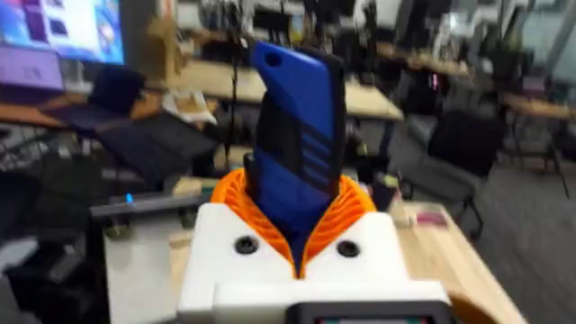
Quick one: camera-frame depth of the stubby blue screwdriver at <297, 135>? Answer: about 152 mm
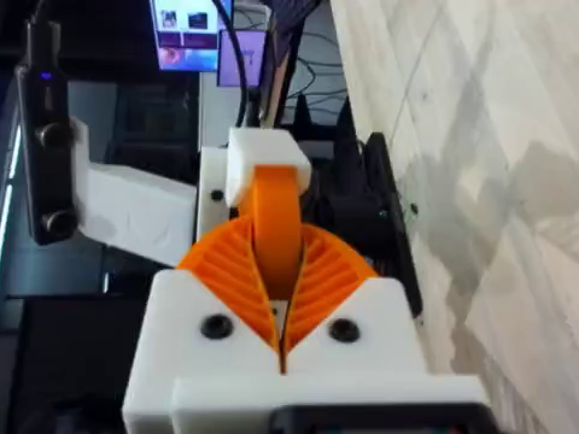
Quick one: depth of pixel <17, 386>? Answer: about 1184 mm
